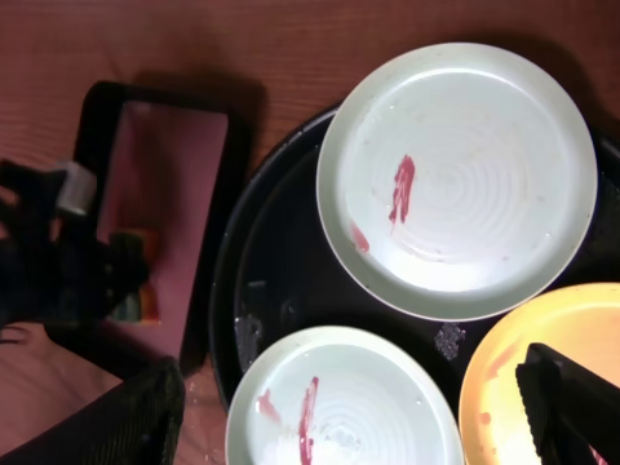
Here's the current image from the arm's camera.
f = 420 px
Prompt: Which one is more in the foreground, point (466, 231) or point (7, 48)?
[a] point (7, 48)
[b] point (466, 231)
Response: b

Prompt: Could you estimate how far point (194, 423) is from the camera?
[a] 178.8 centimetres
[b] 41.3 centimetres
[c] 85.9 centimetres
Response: b

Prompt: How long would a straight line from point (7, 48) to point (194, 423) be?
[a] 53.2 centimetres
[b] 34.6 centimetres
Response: a

